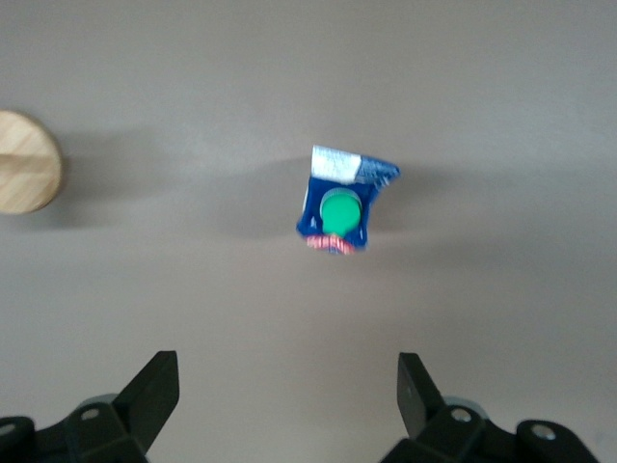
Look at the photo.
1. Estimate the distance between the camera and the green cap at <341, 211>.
about 288 mm
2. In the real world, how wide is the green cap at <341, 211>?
about 30 mm
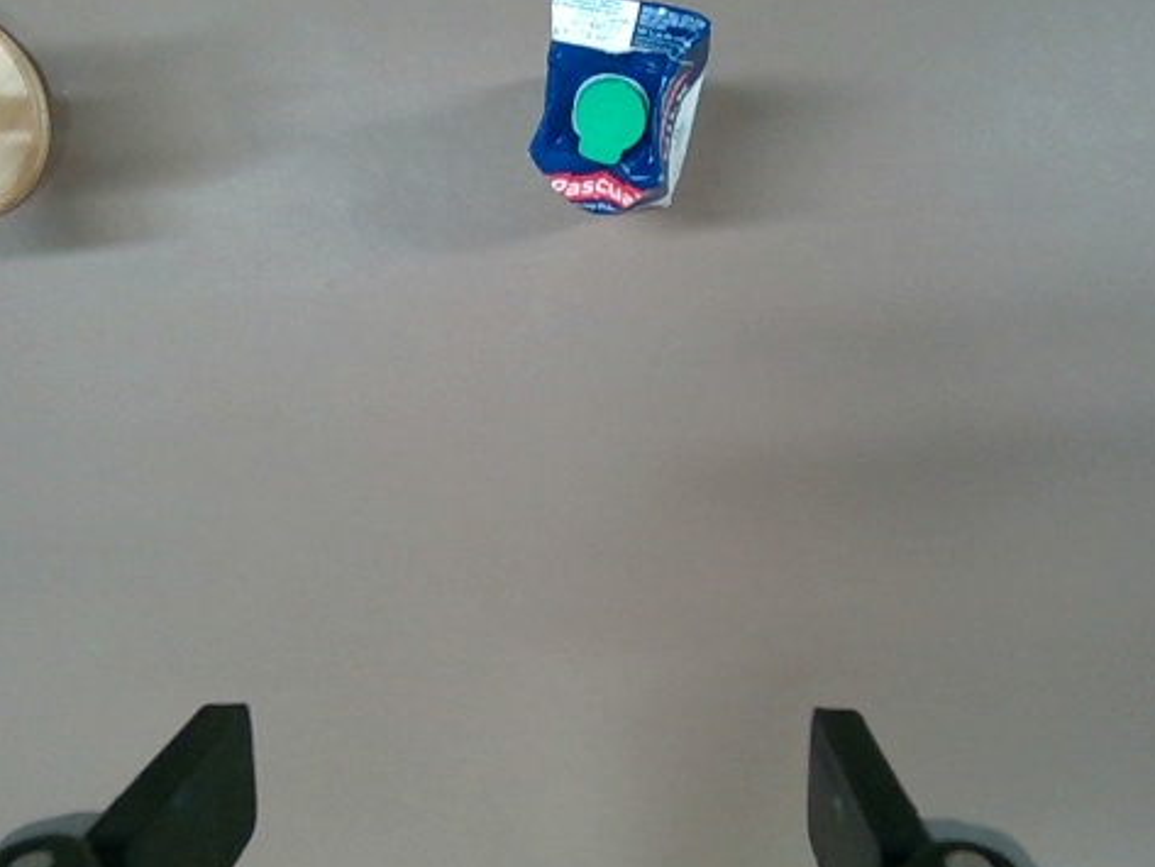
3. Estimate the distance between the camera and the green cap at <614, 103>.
about 405 mm
